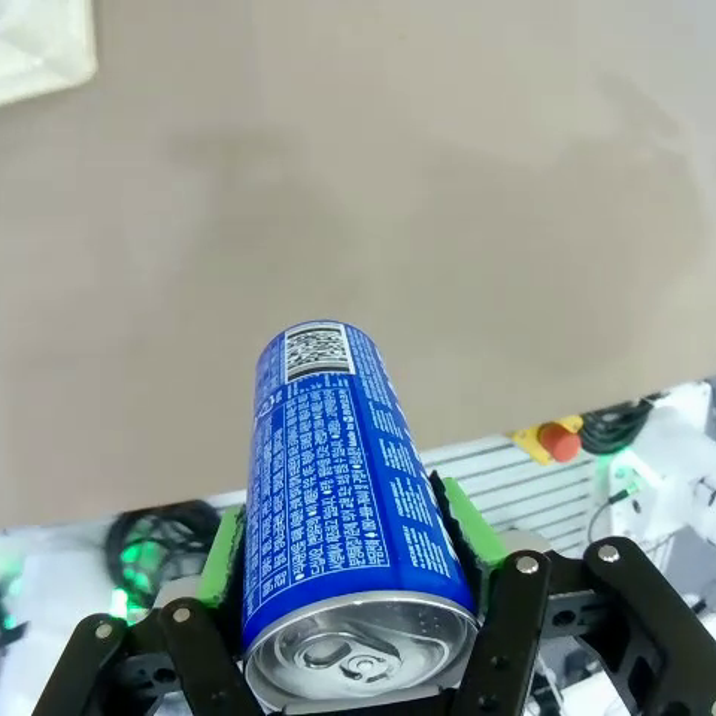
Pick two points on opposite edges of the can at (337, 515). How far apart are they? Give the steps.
Actual size ≈ 5.1 cm
Opposite edges: (245, 515), (442, 515)
Apparent size = 442 - 245 = 197 px
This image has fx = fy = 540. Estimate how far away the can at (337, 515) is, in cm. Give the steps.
Distance from the camera = focal length · actual size / apparent size = 540 · 5.1 / 197 = 14.0 cm
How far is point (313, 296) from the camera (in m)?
0.409
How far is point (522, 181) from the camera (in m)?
0.407
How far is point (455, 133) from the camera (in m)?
0.384
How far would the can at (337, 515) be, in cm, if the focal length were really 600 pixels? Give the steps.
Distance from the camera = focal length · actual size / apparent size = 600 · 5.1 / 197 = 15.5 cm
